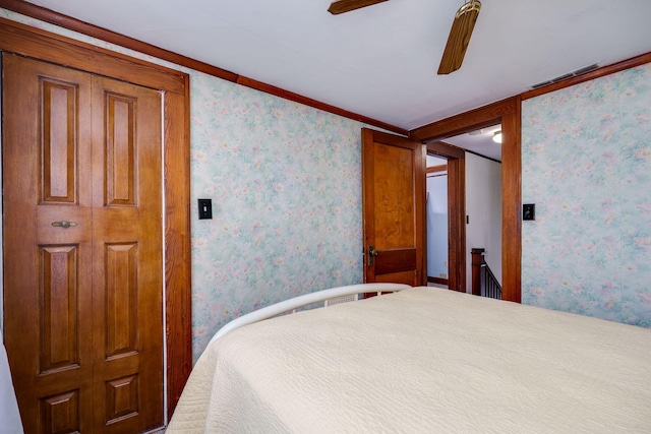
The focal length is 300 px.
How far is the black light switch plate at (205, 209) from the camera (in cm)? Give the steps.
Edges: (204, 198), (204, 219)
Real size ≈ 12.9 cm
Size in the image = 219 − 198 = 21 px
Depth = focal length × real size ÷ size in the image = 300 × 12.9 ÷ 21 = 184.3 cm
